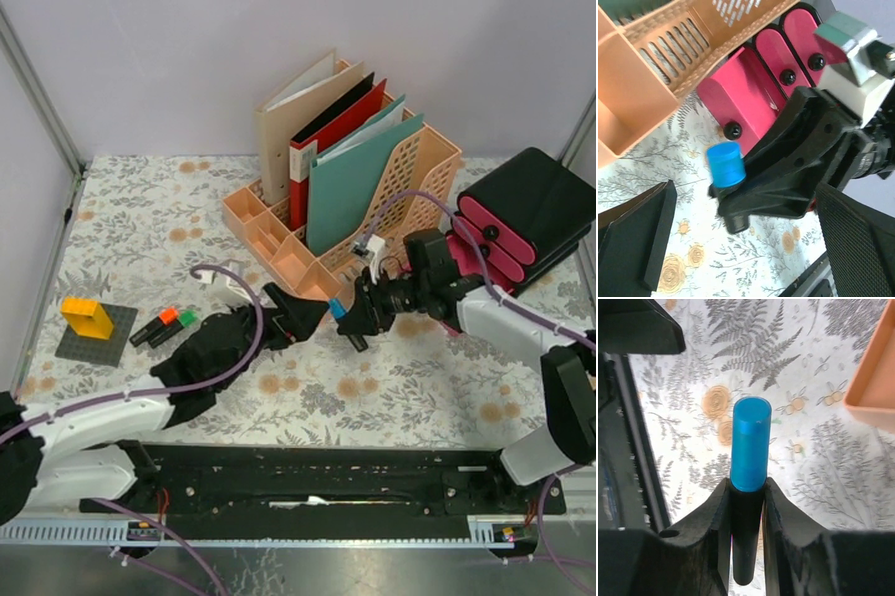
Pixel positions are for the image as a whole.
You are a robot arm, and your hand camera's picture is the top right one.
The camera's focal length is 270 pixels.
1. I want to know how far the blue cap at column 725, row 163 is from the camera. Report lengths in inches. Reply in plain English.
The distance between the lens and the blue cap at column 725, row 163 is 7.6 in.
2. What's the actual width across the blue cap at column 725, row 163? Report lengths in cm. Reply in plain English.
The blue cap at column 725, row 163 is roughly 2.5 cm across.
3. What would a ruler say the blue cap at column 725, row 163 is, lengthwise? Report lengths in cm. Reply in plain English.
The longest side of the blue cap at column 725, row 163 is approximately 3.4 cm.
